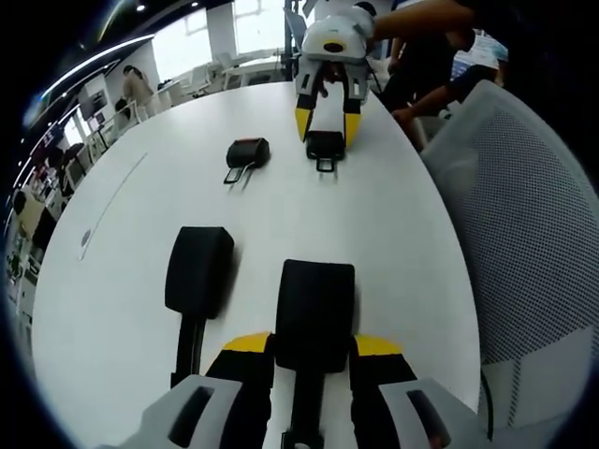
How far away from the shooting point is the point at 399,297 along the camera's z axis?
0.155 meters

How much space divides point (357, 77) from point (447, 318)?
1.001ft

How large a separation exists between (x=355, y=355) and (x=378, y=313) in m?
0.070

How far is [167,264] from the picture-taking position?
0.174 meters

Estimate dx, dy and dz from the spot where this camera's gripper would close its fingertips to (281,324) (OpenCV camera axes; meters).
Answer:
(-0.021, -0.004, 0.004)

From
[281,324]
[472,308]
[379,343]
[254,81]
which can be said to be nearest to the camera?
[379,343]

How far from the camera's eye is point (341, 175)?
23.4cm

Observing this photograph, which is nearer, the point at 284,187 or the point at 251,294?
the point at 251,294

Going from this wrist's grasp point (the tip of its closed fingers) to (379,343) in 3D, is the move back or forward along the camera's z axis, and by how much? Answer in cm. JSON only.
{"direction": "back", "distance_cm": 2.5}

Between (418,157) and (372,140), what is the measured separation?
0.080m

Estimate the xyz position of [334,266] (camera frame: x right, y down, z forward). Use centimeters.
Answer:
(1.8, 1.8, 13.6)

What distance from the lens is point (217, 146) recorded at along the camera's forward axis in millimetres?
290

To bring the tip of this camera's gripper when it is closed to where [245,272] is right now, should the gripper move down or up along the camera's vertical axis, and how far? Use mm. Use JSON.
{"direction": "up", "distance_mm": 29}

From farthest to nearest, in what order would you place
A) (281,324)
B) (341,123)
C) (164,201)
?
(341,123)
(164,201)
(281,324)

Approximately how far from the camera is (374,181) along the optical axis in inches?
9.01

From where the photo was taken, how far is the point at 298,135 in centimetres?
29.3

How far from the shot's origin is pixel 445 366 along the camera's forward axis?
11.8cm

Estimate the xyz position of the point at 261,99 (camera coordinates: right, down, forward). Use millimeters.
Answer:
(-125, -376, 425)

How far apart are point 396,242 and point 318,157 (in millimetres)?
146

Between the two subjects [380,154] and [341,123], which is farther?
[341,123]

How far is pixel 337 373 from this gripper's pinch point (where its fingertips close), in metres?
0.047

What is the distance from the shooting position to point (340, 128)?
1.005 feet

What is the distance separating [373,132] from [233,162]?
0.794 feet

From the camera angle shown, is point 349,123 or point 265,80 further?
point 265,80

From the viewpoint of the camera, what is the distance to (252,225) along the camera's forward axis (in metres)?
0.196

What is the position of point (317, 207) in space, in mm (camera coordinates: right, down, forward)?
(10, -34, 207)

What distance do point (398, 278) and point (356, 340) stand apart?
8.9cm
